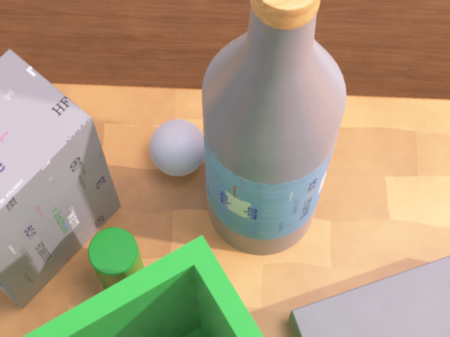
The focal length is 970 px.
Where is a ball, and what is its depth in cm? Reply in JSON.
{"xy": [177, 147], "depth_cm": 65.5}
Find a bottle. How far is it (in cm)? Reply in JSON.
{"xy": [270, 128], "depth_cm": 47.8}
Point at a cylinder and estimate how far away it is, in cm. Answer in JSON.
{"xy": [114, 255], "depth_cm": 60.1}
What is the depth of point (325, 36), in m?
1.053
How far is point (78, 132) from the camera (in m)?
0.529
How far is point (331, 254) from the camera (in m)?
0.669
